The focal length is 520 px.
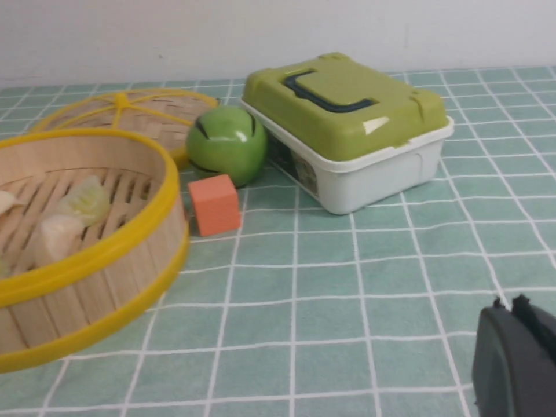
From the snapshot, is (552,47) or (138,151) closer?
(138,151)

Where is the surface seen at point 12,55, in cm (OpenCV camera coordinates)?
(-37.7, -21.8, 77.5)

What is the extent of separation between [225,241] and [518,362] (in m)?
0.363

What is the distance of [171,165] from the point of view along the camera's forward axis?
41.9cm

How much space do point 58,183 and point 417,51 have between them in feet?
1.658

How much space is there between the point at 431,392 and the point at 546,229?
197 millimetres

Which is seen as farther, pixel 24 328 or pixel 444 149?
pixel 444 149

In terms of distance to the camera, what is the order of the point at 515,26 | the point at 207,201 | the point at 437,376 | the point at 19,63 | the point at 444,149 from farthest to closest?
the point at 19,63
the point at 515,26
the point at 444,149
the point at 207,201
the point at 437,376

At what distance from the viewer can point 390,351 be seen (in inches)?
12.82

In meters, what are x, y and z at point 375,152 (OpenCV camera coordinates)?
(0.079, -0.046, 0.426)

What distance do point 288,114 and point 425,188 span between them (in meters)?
0.144

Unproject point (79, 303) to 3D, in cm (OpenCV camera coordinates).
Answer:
(-12.5, 6.0, 33.9)

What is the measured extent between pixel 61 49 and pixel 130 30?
106 mm

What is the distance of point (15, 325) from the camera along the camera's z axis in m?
0.326

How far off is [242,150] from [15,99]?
0.449m

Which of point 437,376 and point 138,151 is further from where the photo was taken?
point 138,151

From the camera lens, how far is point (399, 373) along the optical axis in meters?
0.310

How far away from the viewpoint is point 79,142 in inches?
19.26

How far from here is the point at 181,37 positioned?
745 mm

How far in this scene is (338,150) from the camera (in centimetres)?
41.7

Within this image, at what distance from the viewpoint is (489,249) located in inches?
15.75

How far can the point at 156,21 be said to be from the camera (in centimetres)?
73.5

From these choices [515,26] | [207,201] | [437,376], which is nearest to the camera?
[437,376]
